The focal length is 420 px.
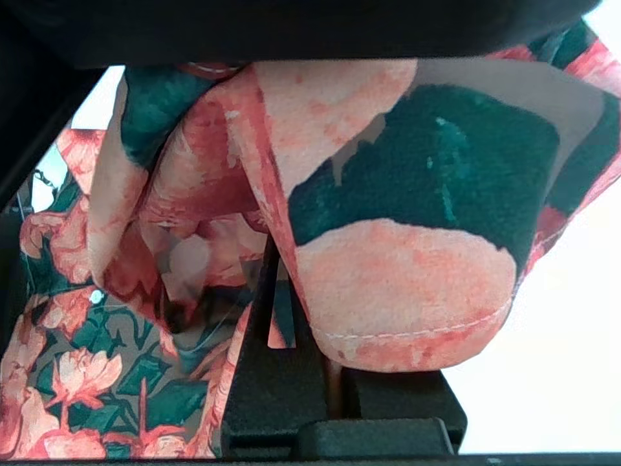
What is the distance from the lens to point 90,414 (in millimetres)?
303

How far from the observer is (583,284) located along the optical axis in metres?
0.314

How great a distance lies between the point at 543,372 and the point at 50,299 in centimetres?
40.5

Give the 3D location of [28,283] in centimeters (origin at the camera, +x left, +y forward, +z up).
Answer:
(27.5, 37.9, -4.9)

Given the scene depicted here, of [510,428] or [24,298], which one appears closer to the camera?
[510,428]

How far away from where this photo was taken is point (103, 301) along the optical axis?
0.343 meters

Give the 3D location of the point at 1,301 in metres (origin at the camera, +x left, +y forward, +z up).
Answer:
(0.292, 0.364, -0.065)

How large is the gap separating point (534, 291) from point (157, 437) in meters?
0.298

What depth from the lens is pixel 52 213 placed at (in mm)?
415

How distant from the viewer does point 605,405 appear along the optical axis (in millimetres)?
278

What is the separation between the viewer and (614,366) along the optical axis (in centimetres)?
28.7

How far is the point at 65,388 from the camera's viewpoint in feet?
1.022

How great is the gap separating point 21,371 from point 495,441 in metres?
0.380

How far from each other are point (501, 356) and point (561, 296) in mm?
65

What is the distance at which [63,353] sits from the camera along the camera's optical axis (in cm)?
33.2

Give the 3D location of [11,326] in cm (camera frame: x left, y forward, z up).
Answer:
(28.0, 36.2, -8.7)

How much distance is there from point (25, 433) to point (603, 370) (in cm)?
43.1

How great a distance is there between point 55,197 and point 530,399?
47.5cm

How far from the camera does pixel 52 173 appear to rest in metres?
0.456
